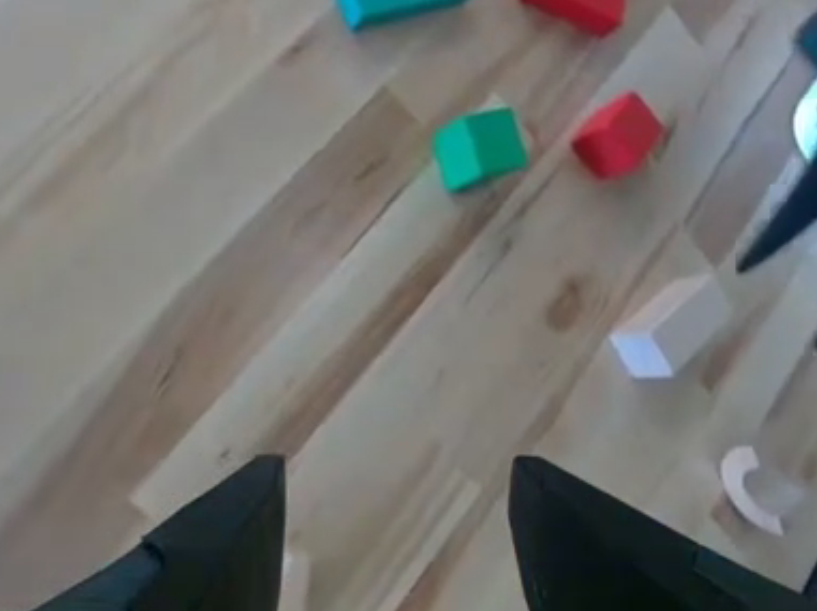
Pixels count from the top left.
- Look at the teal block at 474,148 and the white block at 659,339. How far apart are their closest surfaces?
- approx. 11cm
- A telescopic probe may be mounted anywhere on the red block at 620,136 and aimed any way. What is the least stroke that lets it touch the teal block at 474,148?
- approx. 6cm
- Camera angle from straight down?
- approx. 28°
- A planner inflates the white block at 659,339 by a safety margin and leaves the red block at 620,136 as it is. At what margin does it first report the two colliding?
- approx. 7cm
